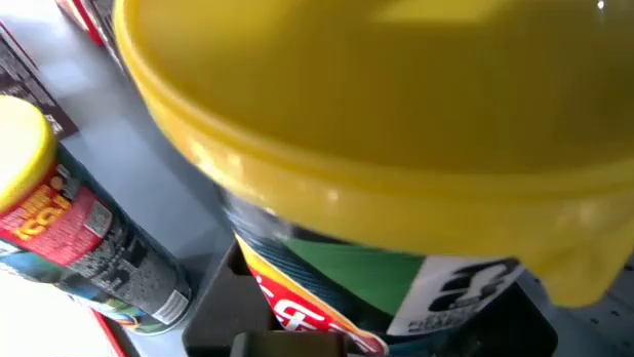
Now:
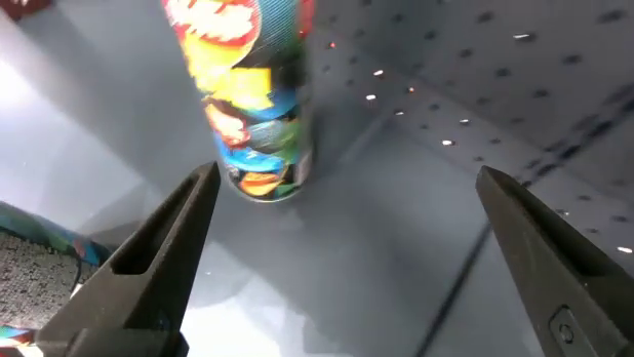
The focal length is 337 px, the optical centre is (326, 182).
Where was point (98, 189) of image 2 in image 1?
[183, 228]
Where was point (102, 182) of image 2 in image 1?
[186, 222]
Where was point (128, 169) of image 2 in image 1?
[205, 215]
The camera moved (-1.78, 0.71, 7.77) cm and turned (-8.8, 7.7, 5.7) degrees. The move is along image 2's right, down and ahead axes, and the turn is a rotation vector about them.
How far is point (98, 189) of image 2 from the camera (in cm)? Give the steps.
Same point in image 1: (183, 228)
Lens distortion: small
With the camera's turn undone = (183, 228) rotated by (8.8, -7.7, -5.7) degrees = (131, 194)
Parallax in x = 131 − 98 = 33 px
Pixels from centre = 131 − 326 = -195 px
Depth = (focal length × move right − pixels from centre × move ahead) / parallax = (337 × (-1.78) − (-195) × 7.77) / 33 = (-599.86 − (-1515.15)) / 33 = 915.29 / 33 = 27.7 cm
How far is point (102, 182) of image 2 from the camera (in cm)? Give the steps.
Same point in image 1: (186, 222)
Lens distortion: small
With the camera's turn undone = (186, 222) rotated by (8.8, -7.7, -5.7) degrees = (134, 188)
Parallax in x = 134 − 102 = 32 px
Pixels from centre = 134 − 326 = -192 px
Depth = (focal length × move right − pixels from centre × move ahead) / parallax = (337 × (-1.78) − (-192) × 7.77) / 32 = (-599.86 − (-1491.84)) / 32 = 891.98 / 32 = 27.9 cm
